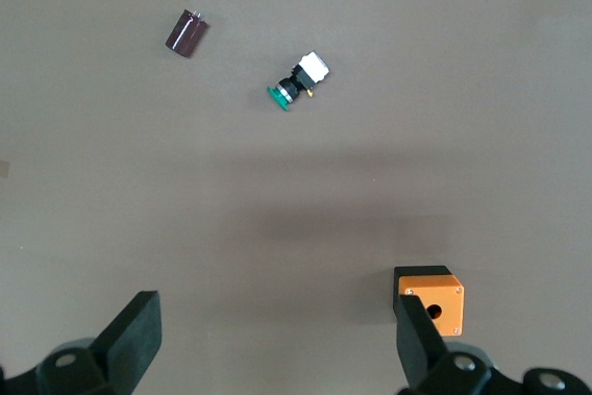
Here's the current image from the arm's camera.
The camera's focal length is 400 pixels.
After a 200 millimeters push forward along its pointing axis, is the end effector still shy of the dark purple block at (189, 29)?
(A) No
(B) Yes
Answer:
B
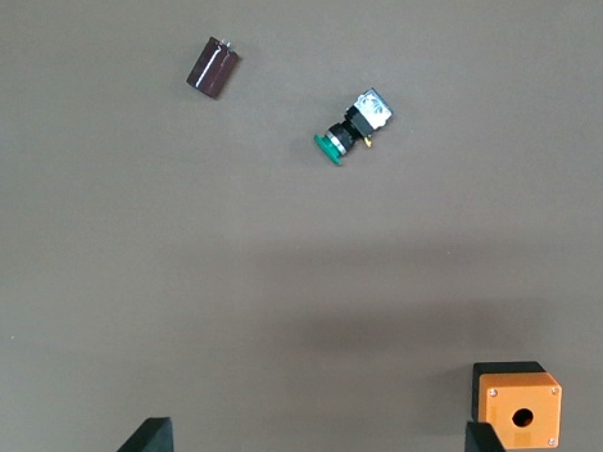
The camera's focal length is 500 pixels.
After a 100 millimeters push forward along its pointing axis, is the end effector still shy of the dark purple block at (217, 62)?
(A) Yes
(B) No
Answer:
A
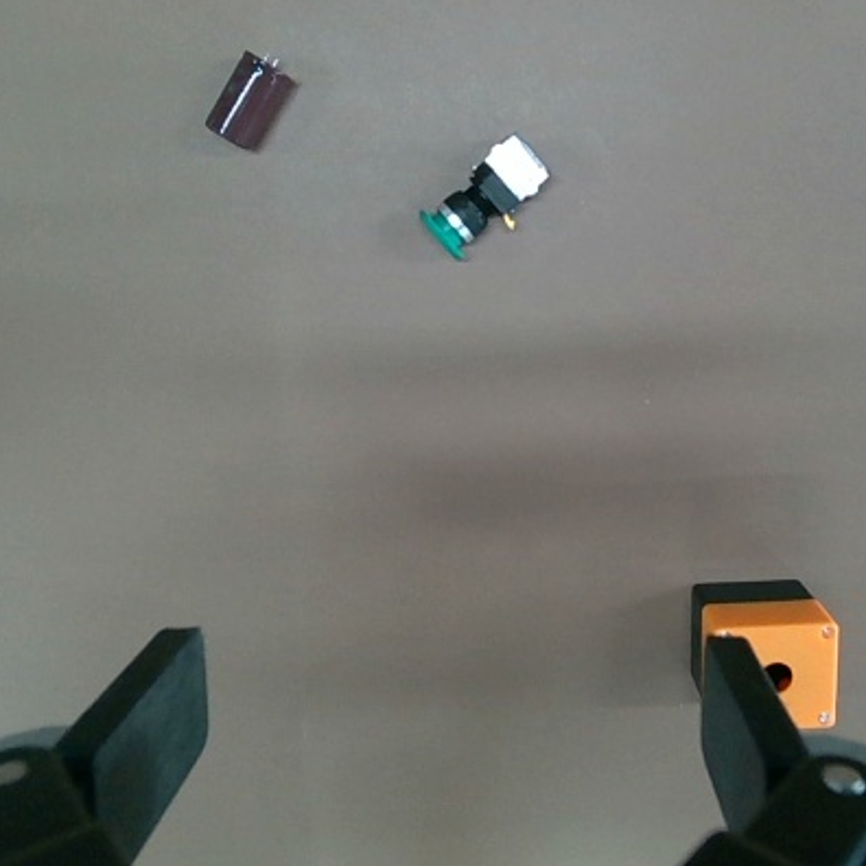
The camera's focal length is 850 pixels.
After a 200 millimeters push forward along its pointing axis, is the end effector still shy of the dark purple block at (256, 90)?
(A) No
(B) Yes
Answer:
B
